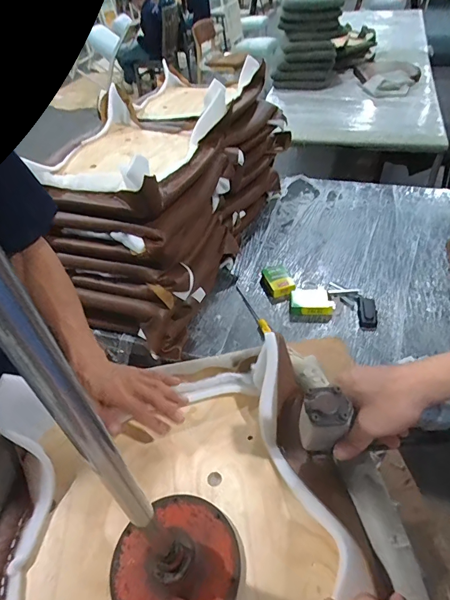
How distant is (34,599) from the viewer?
43.3cm

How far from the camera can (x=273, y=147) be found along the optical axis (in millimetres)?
1480

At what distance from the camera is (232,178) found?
1.246m

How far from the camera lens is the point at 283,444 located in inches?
21.20

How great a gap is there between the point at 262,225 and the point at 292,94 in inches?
63.91

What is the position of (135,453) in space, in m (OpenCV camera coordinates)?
(-0.126, 0.217, 0.550)

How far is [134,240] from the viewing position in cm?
92.1

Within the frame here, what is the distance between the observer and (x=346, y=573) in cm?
40.2

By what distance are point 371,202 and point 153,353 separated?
104.7 cm

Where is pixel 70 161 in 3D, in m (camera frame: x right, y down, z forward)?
(-0.426, -0.380, 1.071)

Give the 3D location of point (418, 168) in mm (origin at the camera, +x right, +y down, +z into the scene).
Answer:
(1200, -817, 2413)

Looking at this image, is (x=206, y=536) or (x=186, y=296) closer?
(x=206, y=536)

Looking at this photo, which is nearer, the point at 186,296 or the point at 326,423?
the point at 326,423

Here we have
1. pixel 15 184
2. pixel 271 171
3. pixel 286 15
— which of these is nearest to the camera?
pixel 15 184

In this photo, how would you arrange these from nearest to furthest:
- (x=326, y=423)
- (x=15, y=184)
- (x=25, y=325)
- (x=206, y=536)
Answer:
(x=25, y=325) → (x=326, y=423) → (x=206, y=536) → (x=15, y=184)

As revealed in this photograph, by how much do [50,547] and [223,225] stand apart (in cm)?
99.3

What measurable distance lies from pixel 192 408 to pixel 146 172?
48.7 cm

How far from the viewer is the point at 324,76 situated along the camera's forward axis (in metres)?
2.509

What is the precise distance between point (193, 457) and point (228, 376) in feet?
0.417

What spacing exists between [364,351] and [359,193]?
0.805 m

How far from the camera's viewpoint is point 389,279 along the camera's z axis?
1233 mm

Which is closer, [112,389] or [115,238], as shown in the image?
[112,389]

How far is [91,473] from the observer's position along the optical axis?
53.2 cm
